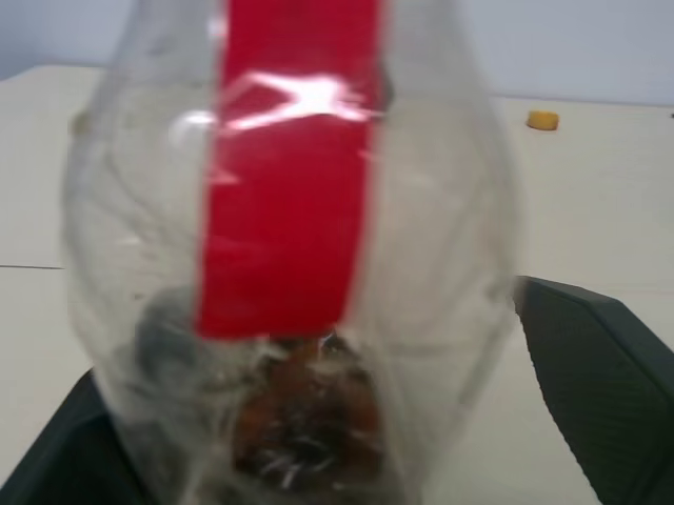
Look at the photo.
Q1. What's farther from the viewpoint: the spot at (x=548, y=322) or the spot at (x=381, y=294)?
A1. spot at (x=381, y=294)

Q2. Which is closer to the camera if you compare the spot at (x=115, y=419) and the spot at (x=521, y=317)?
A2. spot at (x=115, y=419)

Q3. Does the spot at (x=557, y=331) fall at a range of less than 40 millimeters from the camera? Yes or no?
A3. no

